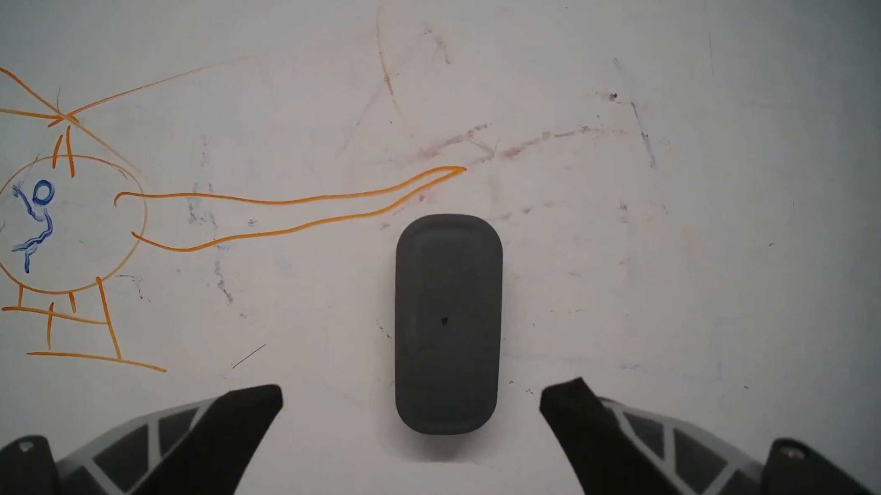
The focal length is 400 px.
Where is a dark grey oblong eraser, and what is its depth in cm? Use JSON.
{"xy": [450, 256], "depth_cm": 21.7}
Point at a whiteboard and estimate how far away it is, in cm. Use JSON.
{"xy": [680, 90], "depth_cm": 23.5}
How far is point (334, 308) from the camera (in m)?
0.243
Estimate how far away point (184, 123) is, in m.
0.227
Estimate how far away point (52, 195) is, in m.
0.228
